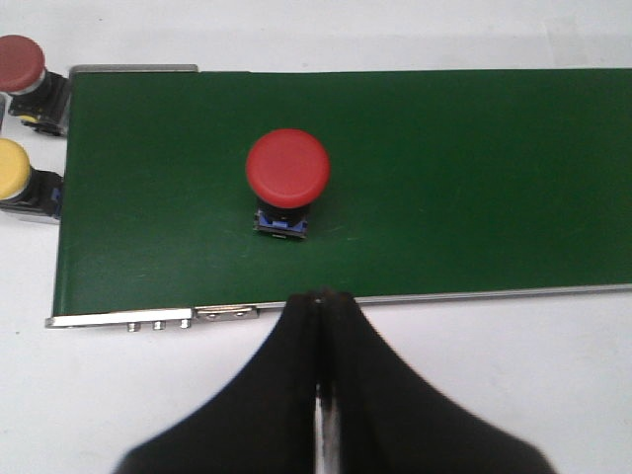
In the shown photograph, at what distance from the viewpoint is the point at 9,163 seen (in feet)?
0.91

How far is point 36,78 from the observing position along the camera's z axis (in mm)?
297

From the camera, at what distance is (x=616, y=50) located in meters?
0.42

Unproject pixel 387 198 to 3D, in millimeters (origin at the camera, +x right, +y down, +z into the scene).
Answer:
(44, -10, 301)

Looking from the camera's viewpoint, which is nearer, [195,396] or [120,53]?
[195,396]

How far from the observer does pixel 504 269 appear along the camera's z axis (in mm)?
294

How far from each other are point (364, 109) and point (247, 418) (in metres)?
0.27

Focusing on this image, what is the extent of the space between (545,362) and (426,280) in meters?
0.14

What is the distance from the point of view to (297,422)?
0.07 m

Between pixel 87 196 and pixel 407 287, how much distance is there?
0.641 feet

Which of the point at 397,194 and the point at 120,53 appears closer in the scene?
the point at 397,194

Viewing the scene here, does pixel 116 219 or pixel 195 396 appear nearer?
pixel 116 219

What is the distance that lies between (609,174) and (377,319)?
0.594 ft

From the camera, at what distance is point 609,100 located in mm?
330

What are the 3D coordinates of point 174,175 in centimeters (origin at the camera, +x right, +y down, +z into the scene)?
(-8.6, -2.4, 29.3)

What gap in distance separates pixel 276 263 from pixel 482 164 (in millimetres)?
146

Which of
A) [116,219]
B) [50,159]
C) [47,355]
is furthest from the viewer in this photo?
[50,159]

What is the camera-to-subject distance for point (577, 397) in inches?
13.62

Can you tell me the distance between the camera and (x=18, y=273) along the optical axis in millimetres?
336

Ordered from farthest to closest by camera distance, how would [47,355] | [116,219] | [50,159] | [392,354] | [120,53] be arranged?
1. [120,53]
2. [50,159]
3. [47,355]
4. [116,219]
5. [392,354]

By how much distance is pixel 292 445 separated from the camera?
64 millimetres

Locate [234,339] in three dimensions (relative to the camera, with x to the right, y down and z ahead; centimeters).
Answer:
(-5.7, 8.6, 33.8)

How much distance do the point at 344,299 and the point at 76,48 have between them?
0.36m
